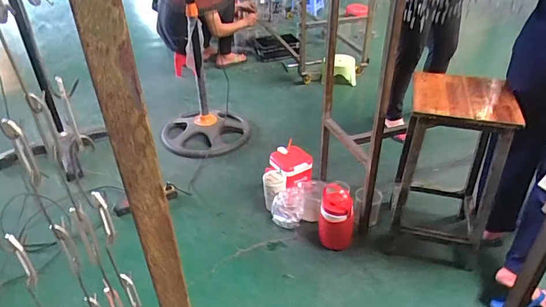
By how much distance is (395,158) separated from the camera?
208.9cm

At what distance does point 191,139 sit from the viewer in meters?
2.131

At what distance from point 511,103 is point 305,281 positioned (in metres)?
0.871

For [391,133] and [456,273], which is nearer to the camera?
[456,273]

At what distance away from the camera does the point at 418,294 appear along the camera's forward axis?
1397 mm

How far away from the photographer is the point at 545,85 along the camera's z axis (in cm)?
116.8

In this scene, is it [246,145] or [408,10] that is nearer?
[408,10]

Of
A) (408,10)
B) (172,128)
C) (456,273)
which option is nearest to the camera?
(408,10)

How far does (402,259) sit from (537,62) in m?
0.806

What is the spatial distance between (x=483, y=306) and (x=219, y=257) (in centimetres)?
90.9

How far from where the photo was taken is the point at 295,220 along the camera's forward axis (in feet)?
5.238

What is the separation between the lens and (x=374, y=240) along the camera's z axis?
162.1 centimetres

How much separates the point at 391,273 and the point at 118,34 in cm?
141.8

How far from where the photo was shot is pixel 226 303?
4.391ft

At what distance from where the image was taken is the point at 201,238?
1.571 meters

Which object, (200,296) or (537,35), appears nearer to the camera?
(537,35)

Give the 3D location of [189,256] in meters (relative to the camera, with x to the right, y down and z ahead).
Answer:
(-0.297, 0.367, 1.452)

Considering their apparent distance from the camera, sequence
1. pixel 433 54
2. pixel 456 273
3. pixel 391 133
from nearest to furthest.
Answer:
pixel 456 273
pixel 391 133
pixel 433 54

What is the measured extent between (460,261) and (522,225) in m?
0.276

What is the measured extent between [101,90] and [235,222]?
1.403 meters

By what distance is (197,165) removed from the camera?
6.796ft

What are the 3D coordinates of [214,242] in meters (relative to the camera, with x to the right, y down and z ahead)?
(-0.224, 0.341, 1.572)

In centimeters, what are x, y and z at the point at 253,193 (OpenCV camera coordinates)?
(-9.0, 18.1, 184.5)
